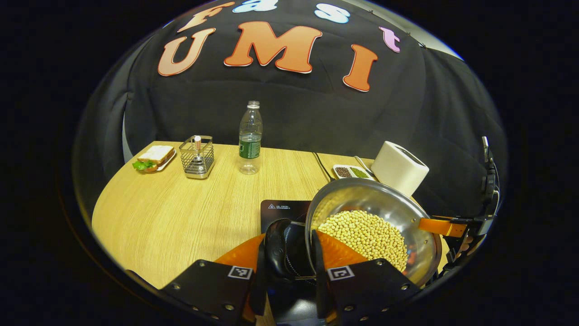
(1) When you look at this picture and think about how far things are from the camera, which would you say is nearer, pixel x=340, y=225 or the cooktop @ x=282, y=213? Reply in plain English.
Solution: In the comparison between pixel x=340, y=225 and the cooktop @ x=282, y=213, the closer to the camera is pixel x=340, y=225.
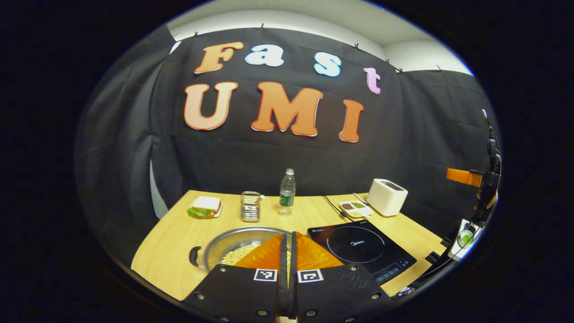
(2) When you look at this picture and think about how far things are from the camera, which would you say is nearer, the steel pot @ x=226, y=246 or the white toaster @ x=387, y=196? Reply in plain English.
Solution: In the comparison between the steel pot @ x=226, y=246 and the white toaster @ x=387, y=196, the closer to the camera is the steel pot.
